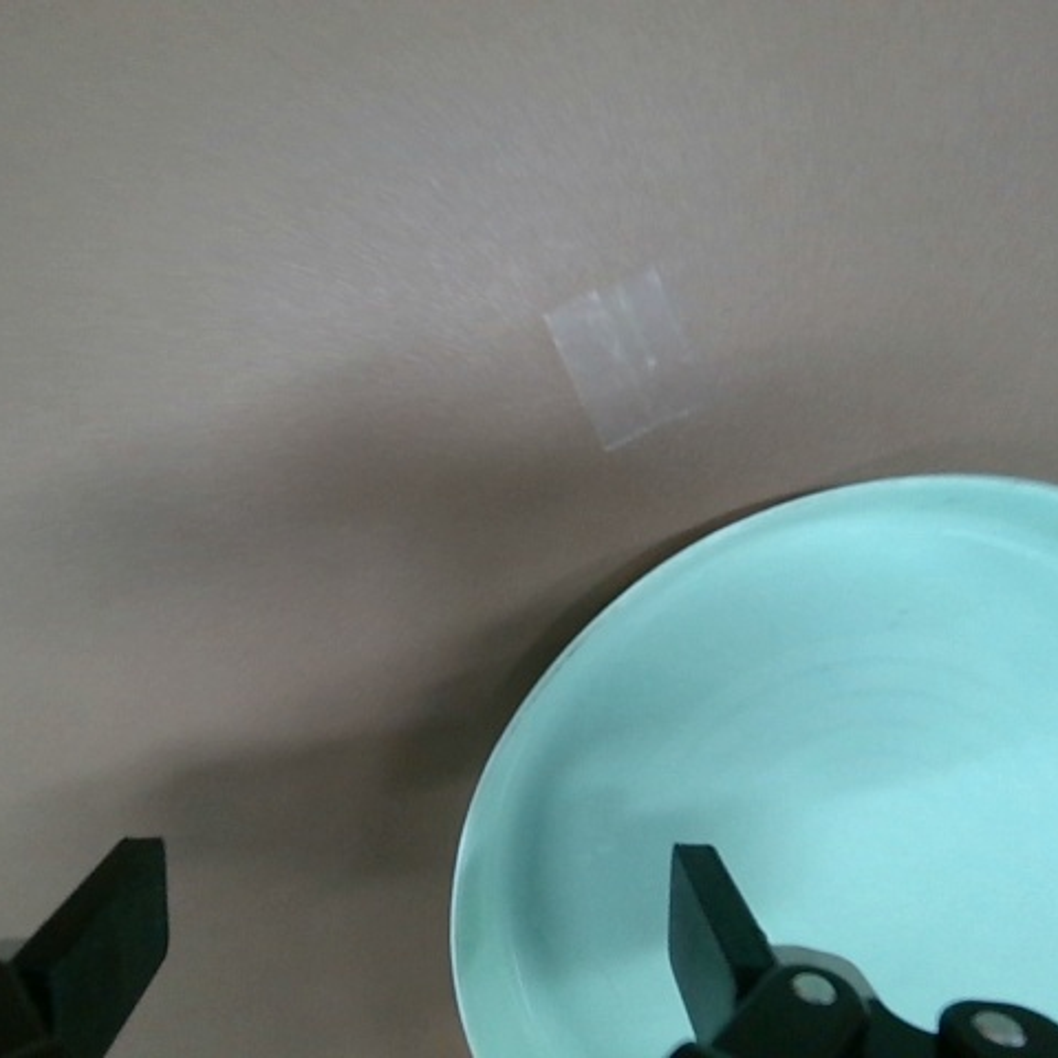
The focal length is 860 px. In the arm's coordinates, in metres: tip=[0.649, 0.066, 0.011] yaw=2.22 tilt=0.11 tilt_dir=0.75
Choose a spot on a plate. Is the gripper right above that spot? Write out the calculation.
Plate: at (865, 774)
Where the gripper would land: (424, 816)
Error right in the image ≈ 0.092 m
Error up in the image ≈ 0.009 m
Image right, in the arm's axes = (cos(yaw), sin(yaw)) = (cos(2.22), sin(2.22)) = (-0.605, 0.797)
Image up, in the arm's axes = (-sin(yaw), cos(yaw)) = (-0.797, -0.605)
Move = error right × image right + error up × image up = 0.092 × (-0.605, 0.797) + 0.009 × (-0.797, -0.605) = (-0.063, 0.068) m
Goal = tip + move = (0.649, 0.066) + (-0.063, 0.068) = (0.586, 0.134) m
Length of the move = √((-0.063)² + 0.068²) = 0.093 m
Lined up (within 0.02 m)? 0.093 ≥ 0.02, so no
